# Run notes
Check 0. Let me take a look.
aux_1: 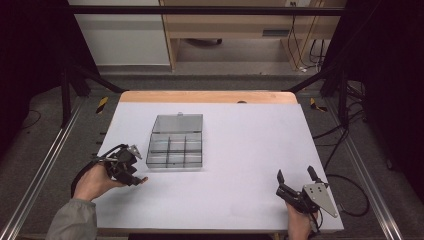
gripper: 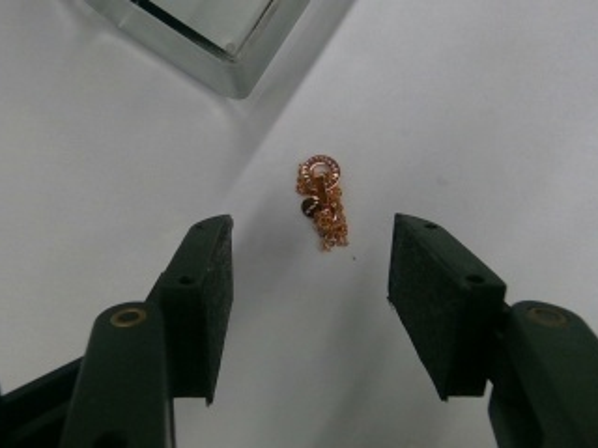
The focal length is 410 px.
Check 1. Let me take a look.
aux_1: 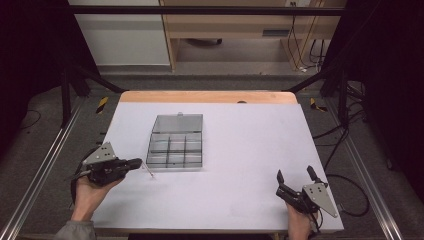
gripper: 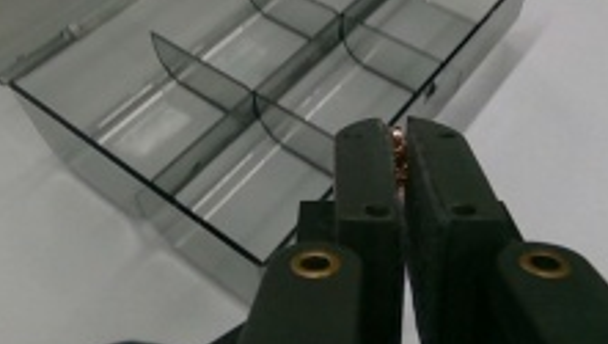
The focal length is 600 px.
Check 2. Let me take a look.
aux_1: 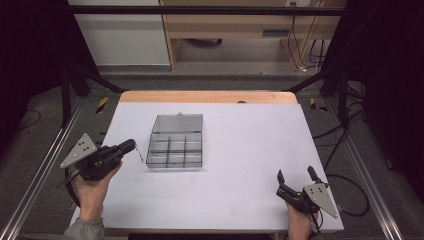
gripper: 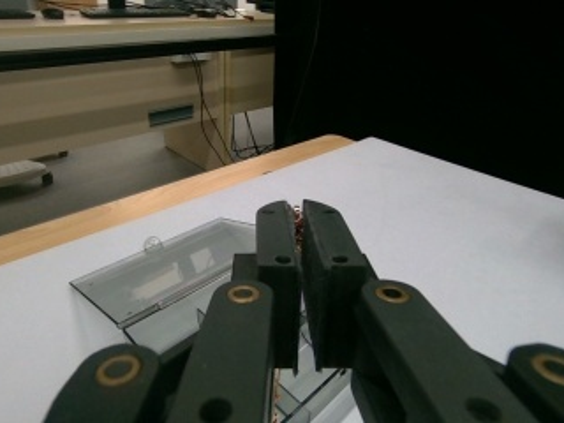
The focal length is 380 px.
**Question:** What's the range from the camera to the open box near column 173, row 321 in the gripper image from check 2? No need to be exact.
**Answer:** 30cm

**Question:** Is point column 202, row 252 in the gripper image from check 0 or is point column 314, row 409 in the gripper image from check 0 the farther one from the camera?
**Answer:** point column 314, row 409 in the gripper image from check 0

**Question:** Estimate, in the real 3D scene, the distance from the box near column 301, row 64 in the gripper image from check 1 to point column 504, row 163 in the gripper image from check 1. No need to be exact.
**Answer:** 10cm

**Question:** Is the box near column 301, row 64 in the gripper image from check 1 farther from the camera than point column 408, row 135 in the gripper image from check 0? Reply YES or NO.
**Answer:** YES

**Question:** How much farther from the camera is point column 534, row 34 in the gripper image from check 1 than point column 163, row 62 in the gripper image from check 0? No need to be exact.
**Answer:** 16cm

